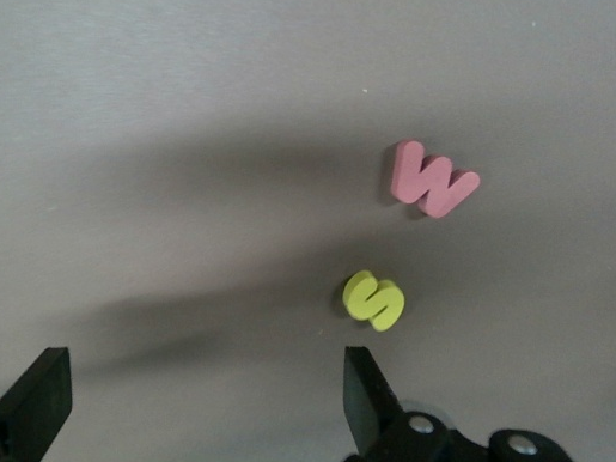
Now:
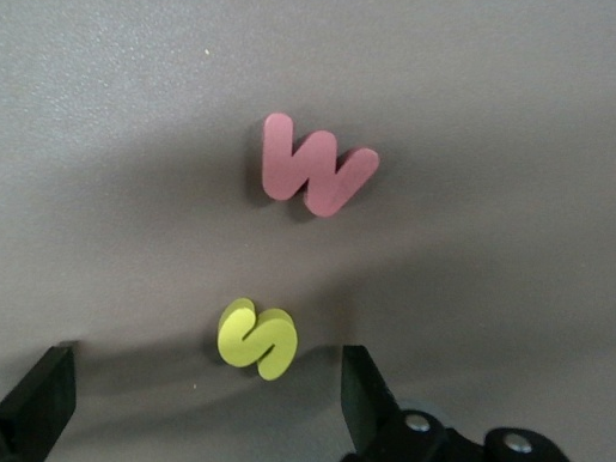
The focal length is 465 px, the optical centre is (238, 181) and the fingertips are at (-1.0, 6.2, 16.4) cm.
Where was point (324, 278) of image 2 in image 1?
[426, 261]
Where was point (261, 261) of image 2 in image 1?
[382, 245]
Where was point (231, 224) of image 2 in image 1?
[364, 216]
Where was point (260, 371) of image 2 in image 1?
[373, 324]
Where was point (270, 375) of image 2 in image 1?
[381, 327]
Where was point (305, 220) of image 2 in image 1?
[418, 218]
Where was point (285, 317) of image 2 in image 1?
[396, 287]
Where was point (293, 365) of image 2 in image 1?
[398, 322]
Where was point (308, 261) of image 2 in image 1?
[416, 248]
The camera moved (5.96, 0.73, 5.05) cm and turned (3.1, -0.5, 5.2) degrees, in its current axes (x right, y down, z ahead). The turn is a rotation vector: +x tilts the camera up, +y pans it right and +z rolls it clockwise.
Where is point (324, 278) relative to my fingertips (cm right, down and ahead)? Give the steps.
Same point in image 1: (426, 261)
Lens distortion: small
With the camera's turn undone = (426, 261) rotated by (-3.1, 0.5, -5.2) degrees = (440, 270)
Shift in x = 440 - 324 = 116 px
Pixels from centre = 440 - 238 = 202 px
Depth = (focal length · move right - pixels from centre · move ahead) / shift = (465 · 5.96 - 202 · 5.05) / 116 = (2771.4 - 1020.1) / 116 = 1751.3 / 116 = 15.1 cm
Right of the camera = (x - centre x) · depth / focal length = (324 - 238) · 15.1 / 465 = 2.8 cm
Down from the camera = (y - centre y) · depth / focal length = (278 - 181) · 15.1 / 465 = 3.1 cm
From the fingertips = (right, down, depth) - fingertips = (2.8, 3.1, 15.1) - (-1.0, 6.2, 16.4) = (3.8, -3.1, -1.3) cm
Between the fingers? no
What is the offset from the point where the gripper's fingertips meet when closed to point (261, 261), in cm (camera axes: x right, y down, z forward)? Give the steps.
Same point in image 1: (382, 245)
Lens distortion: small
With the camera's turn undone = (382, 245) rotated by (-3.1, 0.5, -5.2) degrees = (394, 257)
Shift in x = 394 - 261 = 133 px
Pixels from centre = 394 - 238 = 156 px
Depth = (focal length · move right - pixels from centre · move ahead) / shift = (465 · 5.96 - 156 · 5.05) / 133 = (2771.4 - 787.8) / 133 = 1983.6 / 133 = 14.9 cm
Right of the camera = (x - centre x) · depth / focal length = (261 - 238) · 14.9 / 465 = 0.7 cm
Down from the camera = (y - centre y) · depth / focal length = (261 - 181) · 14.9 / 465 = 2.6 cm
From the fingertips = (right, down, depth) - fingertips = (0.7, 2.6, 14.9) - (-1.0, 6.2, 16.4) = (1.7, -3.6, -1.5) cm
Between the fingers? no
